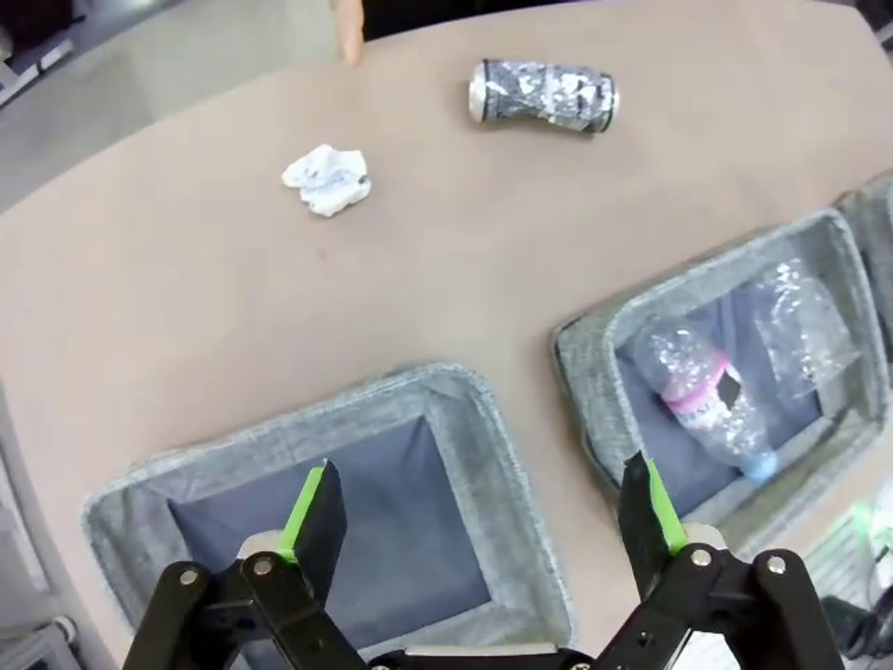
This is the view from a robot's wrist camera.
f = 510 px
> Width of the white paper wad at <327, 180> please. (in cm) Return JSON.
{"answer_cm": 5.6}
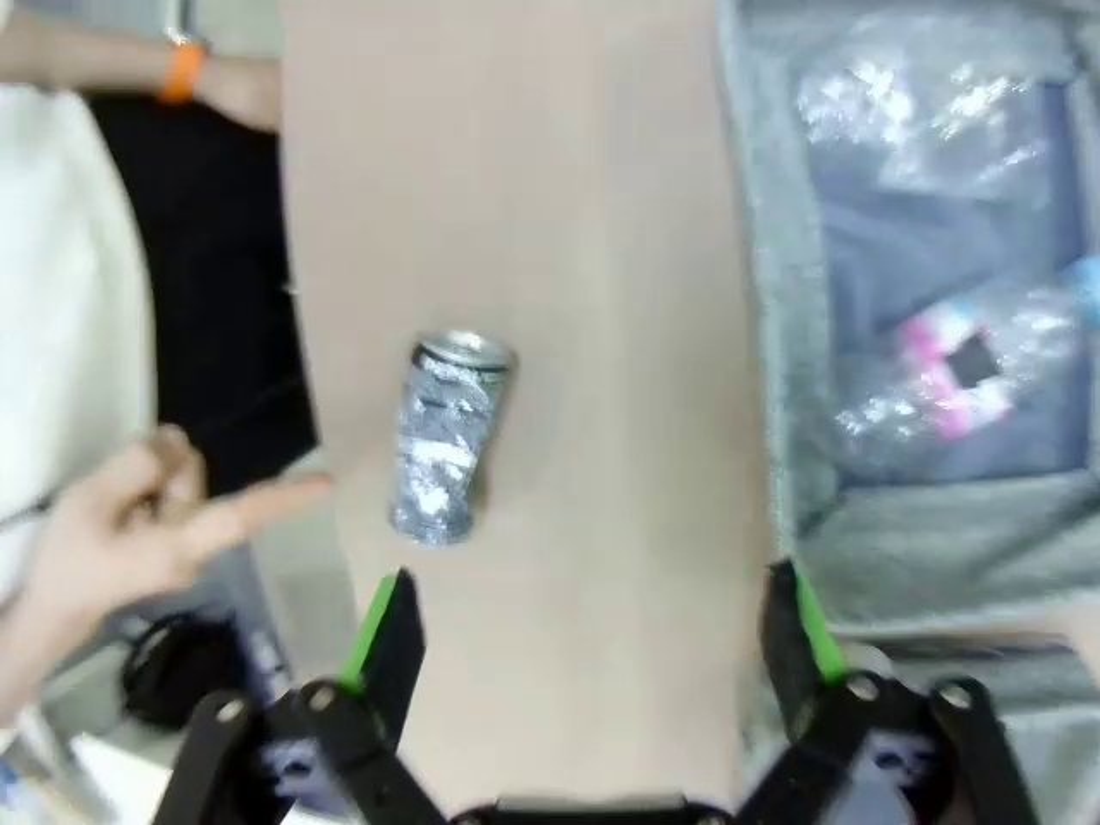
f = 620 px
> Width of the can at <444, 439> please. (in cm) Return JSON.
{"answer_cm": 4.9}
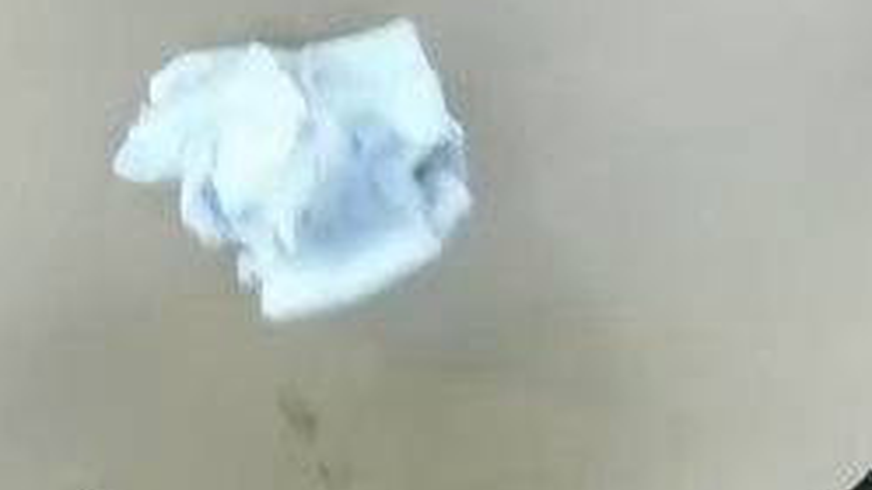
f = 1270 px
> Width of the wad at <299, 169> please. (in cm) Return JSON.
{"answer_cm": 5.4}
